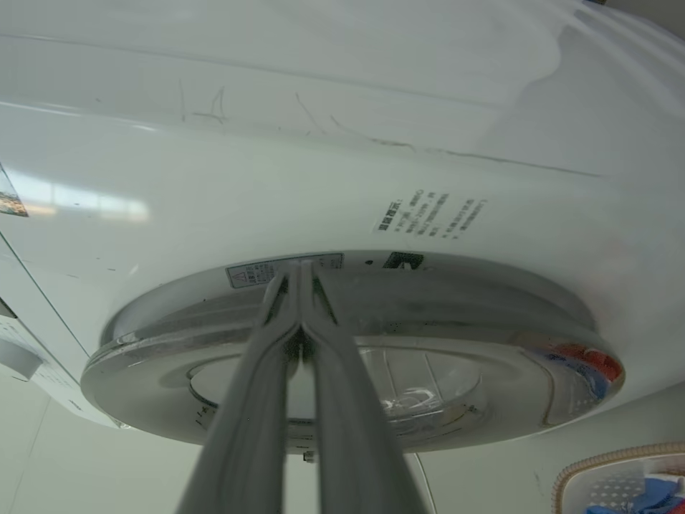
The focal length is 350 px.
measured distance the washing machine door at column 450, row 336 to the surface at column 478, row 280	0.05 meters
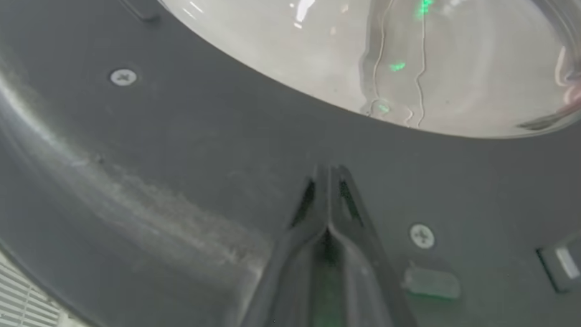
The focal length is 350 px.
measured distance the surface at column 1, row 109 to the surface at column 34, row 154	0.02 meters
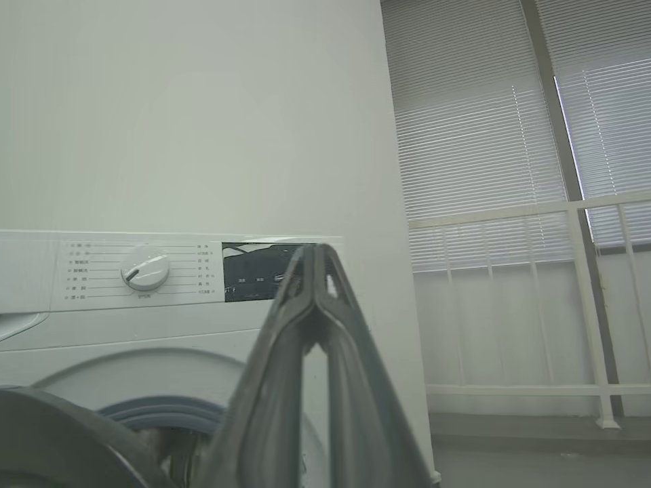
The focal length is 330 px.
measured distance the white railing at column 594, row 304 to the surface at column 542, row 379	0.41 meters
